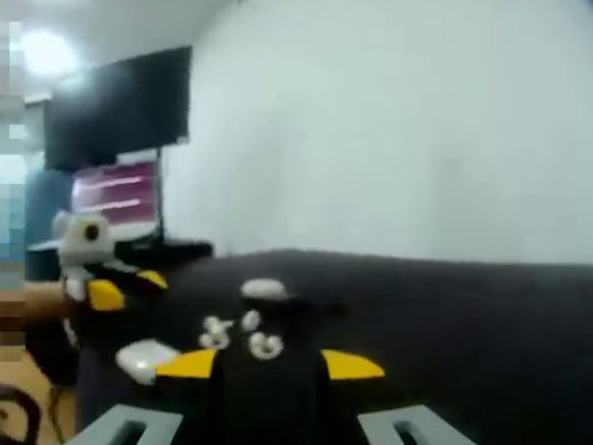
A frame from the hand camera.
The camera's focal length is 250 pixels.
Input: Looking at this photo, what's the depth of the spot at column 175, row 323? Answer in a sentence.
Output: It's about 26.7 cm away.
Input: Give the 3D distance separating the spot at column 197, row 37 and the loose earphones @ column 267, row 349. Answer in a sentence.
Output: I get 216.6 cm.
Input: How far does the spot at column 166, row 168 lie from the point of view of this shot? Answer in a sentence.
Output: The camera is 197.4 cm from the spot at column 166, row 168.
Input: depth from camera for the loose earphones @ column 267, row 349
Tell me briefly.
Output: Roughly 20.4 cm.
